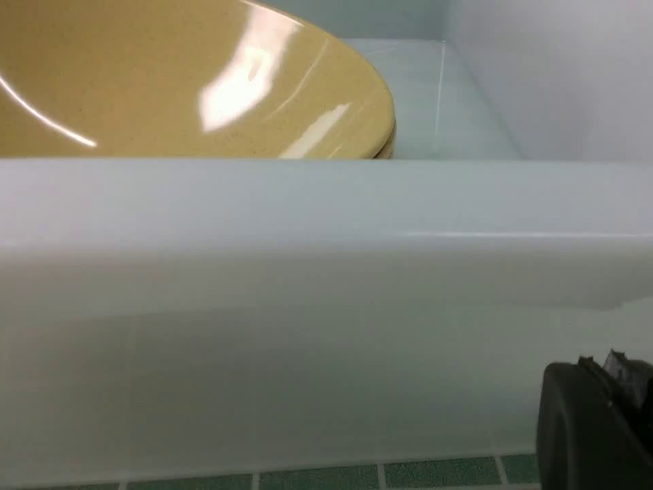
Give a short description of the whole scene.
A glossy mustard-tan dish sits behind the thick rim of a smooth white tub or basin. A strip of green tiles with pale grout runs along the bottom of the view. Part of a black gripper shows at the lower right.
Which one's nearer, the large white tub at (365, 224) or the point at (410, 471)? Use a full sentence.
Between the large white tub at (365, 224) and the point at (410, 471), the one that comes first in depth is the large white tub at (365, 224).
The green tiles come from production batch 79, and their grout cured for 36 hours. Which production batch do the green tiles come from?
The green tiles come from batch 79.
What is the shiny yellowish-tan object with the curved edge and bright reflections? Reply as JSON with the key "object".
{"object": "dish"}
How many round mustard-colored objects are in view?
There is one.
